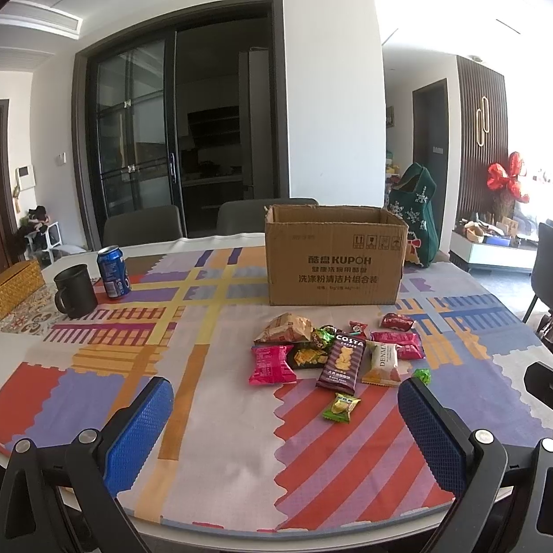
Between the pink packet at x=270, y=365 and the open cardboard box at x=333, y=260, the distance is 204 millimetres.
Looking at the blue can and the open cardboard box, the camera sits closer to the open cardboard box.
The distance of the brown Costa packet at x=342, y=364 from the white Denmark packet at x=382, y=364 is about 49 millimetres.
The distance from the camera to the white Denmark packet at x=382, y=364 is 308 millimetres.
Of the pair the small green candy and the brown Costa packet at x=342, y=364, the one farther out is the brown Costa packet.
